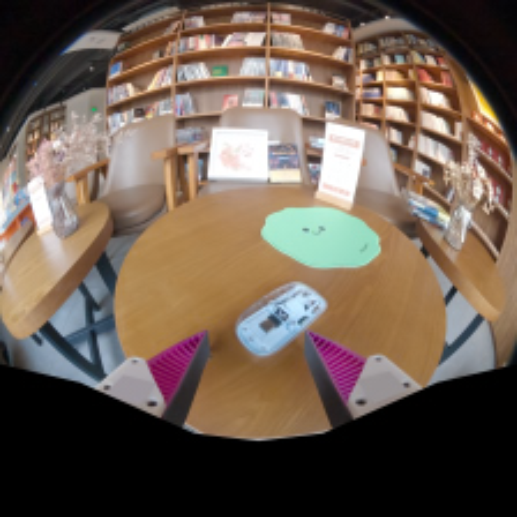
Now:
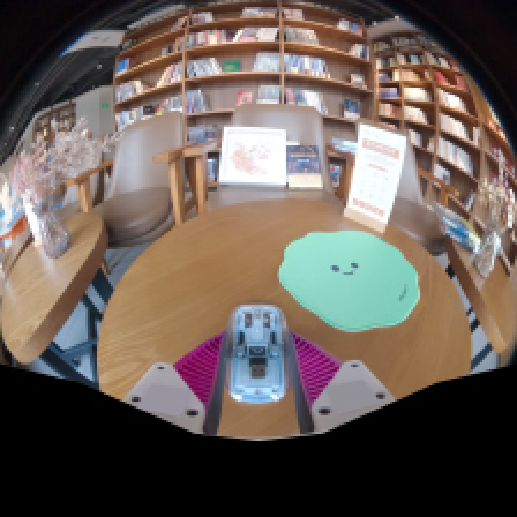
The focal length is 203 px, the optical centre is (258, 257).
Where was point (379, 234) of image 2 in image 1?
[346, 210]
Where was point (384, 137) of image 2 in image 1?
[347, 131]
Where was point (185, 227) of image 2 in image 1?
[182, 208]
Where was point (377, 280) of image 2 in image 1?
[341, 238]
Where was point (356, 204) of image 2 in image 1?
[326, 187]
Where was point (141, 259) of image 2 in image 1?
[151, 229]
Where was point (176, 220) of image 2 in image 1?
[170, 209]
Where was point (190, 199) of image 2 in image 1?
[180, 196]
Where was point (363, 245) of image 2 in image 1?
[330, 217]
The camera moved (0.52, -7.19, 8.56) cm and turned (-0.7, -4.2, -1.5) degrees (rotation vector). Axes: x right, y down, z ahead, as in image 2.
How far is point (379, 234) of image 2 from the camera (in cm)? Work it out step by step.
In image 1: (346, 210)
Lens distortion: too large to triangulate
Depth: about 37.7 cm
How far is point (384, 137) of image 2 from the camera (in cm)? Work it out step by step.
In image 1: (347, 131)
Lens distortion: too large to triangulate
Depth: about 28.3 cm
